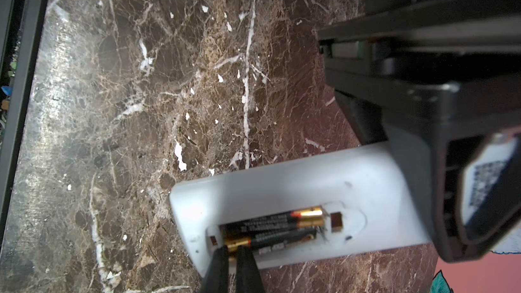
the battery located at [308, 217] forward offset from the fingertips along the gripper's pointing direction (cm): 0.5
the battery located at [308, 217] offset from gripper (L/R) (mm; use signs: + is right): 34
